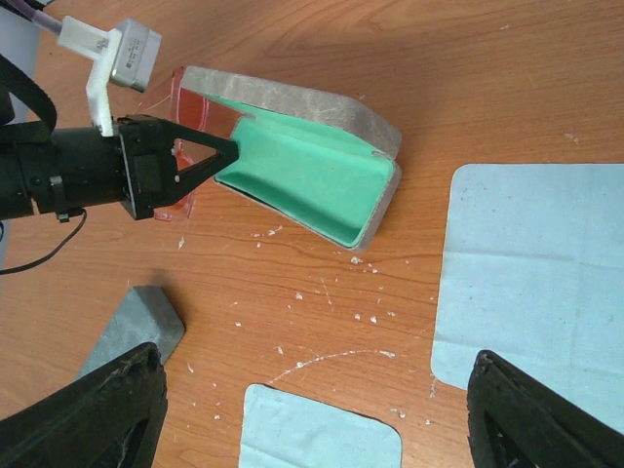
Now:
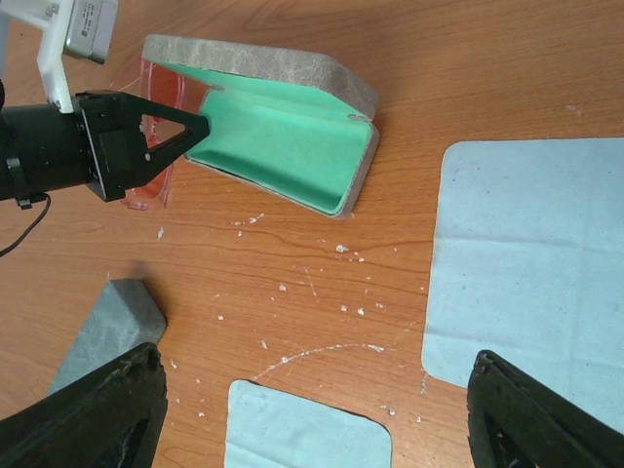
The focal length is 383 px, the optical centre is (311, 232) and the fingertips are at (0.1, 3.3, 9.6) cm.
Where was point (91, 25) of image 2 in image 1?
[135, 58]
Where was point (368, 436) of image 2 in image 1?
[379, 437]
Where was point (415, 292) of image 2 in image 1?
[426, 301]
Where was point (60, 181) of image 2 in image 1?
[96, 198]
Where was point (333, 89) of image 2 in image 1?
[357, 130]
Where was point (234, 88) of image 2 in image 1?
[264, 117]
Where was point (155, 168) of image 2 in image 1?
[184, 189]
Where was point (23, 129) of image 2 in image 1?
[68, 149]
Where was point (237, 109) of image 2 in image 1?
[266, 137]
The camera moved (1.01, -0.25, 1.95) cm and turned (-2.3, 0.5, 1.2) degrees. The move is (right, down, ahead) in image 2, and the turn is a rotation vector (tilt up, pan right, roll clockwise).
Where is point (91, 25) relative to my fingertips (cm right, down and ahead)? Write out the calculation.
In image 1: (135, 58)
Lens distortion: small
With the camera's turn undone = (135, 58) rotated by (2.3, -0.5, -1.2) degrees = (124, 42)
Parallax in x = 124 - 91 = 33 px
Pixels from centre = 124 - 311 = -187 px
Depth = (focal length × move right - pixels from centre × move ahead) / parallax = (383 × 1.01 - (-187) × 1.95) / 33 = (386.83 - (-364.65)) / 33 = 751.48 / 33 = 22.8 cm
Right of the camera ≈ -13.3 cm
Down from the camera ≈ -12.5 cm
Offset = (right, down, depth) - fingertips = (-13.3, -12.5, 22.8) - (0.1, 3.3, 9.6) = (-13.4, -15.8, 13.2) cm
Between the fingers? no
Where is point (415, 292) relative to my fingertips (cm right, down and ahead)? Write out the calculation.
In image 1: (426, 301)
Lens distortion: small
With the camera's turn undone = (426, 301) rotated by (2.3, -0.5, -1.2) degrees = (423, 283)
Parallax in y = 283 - 292 = -9 px, too small to triangulate
Depth by eye ≈ 23.2 cm
Right of the camera = (x - centre x) × depth / focal length = (415 - 311) × 23.2 / 383 = 6.3 cm
Down from the camera = (y - centre y) × depth / focal length = (292 - 232) × 23.2 / 383 = 3.6 cm
Offset = (right, down, depth) - fingertips = (6.3, 3.6, 23.2) - (0.1, 3.3, 9.6) = (6.2, 0.3, 13.6) cm
Between the fingers? no
